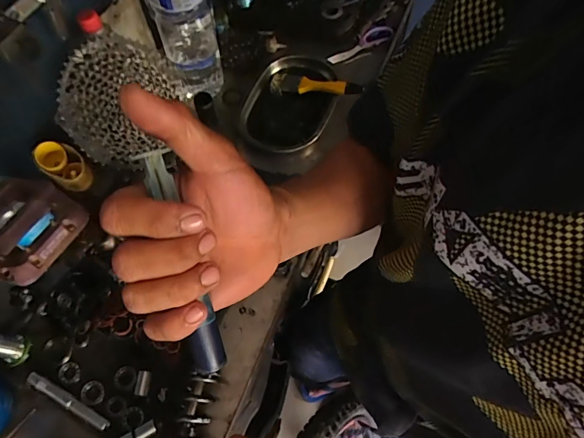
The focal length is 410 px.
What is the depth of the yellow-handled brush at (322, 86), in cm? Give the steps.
Edges: (270, 83), (362, 86)
Physical size parallel to the image plane ≈ 16.3 cm
Size in pixels = sqrt((362 - 270)^2 + (86 - 83)^2) = 92 px
Distance from the camera = focal length * physical size / size in pixels = 410 * 16.3 / 92 = 72.6 cm
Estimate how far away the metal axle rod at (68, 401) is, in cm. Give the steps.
Edges: (28, 375), (107, 427)
Physical size parallel to the image plane ≈ 12.7 cm
Size in pixels = sqrt((107 - 28)^2 + (427 - 375)^2) = 95 px
Distance from the camera = focal length * physical size / size in pixels = 410 * 12.7 / 95 = 54.8 cm
